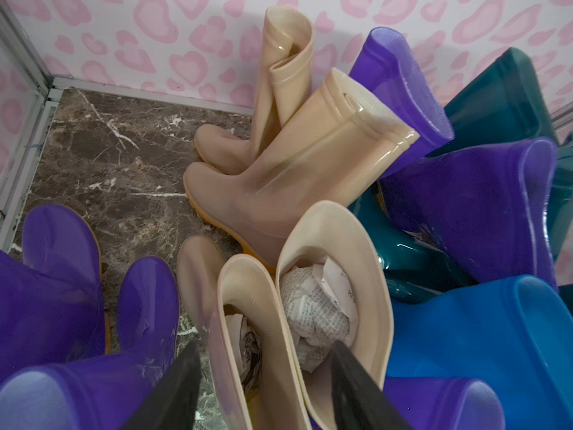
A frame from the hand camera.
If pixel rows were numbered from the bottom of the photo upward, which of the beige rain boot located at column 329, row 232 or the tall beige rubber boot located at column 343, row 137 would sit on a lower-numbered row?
the beige rain boot
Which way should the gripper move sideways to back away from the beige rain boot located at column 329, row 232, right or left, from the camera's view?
left
